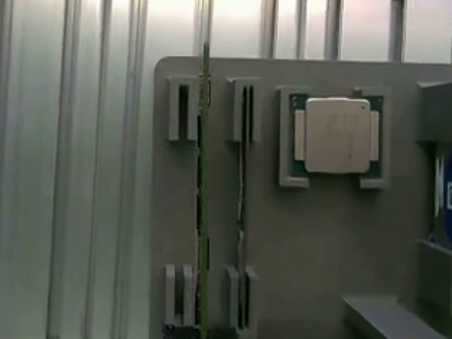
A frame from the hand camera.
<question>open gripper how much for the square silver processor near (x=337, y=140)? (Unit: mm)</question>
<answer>About 38 millimetres.</answer>
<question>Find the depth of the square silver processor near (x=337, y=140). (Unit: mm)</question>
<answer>The square silver processor near (x=337, y=140) sits about 327 millimetres away.</answer>
